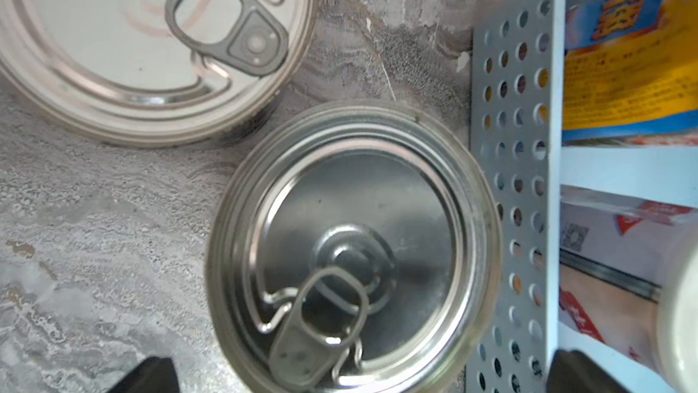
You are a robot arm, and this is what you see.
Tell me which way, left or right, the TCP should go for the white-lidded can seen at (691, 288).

Right

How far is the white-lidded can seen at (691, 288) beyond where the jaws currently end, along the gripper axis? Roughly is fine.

3 centimetres

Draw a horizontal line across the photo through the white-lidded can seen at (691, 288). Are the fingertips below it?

Yes

